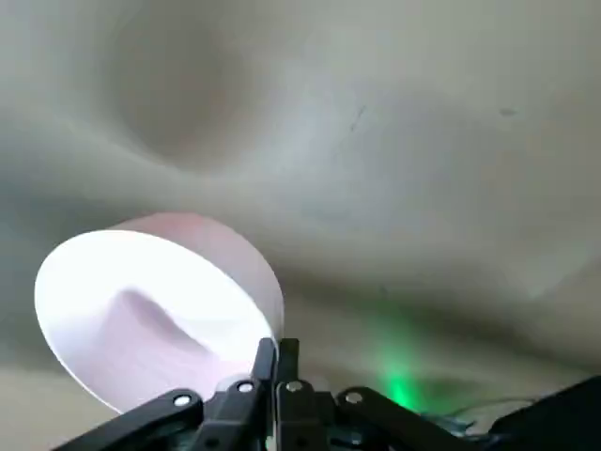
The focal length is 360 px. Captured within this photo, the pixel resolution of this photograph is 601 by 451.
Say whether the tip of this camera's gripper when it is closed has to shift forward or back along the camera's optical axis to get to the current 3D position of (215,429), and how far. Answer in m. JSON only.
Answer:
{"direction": "back", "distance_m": 0.074}

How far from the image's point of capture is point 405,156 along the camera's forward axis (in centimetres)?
26.9

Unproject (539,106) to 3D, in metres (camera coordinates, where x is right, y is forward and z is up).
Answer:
(0.164, 0.249, 0.083)

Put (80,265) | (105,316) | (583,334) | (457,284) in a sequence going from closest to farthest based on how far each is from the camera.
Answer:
(80,265), (105,316), (457,284), (583,334)

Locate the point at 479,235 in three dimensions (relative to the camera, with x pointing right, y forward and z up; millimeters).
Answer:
(165, 336, -8)

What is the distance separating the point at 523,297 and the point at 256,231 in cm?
32.2

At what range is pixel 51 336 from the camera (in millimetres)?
164

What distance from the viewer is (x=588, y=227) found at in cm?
34.1

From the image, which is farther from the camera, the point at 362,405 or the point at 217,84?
the point at 217,84

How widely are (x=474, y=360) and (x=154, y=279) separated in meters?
0.492

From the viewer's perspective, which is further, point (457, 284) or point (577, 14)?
point (457, 284)

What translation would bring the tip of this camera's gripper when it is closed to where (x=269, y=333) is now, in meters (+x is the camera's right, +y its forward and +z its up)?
(-0.004, -0.012, 0.013)

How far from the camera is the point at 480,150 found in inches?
10.68

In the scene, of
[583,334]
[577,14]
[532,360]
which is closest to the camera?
[577,14]

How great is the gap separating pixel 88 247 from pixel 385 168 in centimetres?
20.3

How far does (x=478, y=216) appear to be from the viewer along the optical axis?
1.047 ft

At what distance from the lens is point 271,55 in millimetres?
212

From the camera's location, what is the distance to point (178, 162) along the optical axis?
25.7 cm

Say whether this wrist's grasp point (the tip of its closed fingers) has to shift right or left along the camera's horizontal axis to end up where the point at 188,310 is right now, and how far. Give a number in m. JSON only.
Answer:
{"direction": "left", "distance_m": 0.056}

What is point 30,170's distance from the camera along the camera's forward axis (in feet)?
0.826

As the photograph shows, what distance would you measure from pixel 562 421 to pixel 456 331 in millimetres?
369

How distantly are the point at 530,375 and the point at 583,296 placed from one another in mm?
221

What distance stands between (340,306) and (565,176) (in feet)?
0.788

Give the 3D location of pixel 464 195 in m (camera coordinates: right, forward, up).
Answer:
(0.135, 0.301, 0.026)

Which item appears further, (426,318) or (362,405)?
(426,318)

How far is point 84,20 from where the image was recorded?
0.628ft

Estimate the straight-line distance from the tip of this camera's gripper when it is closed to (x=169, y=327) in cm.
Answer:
8.8
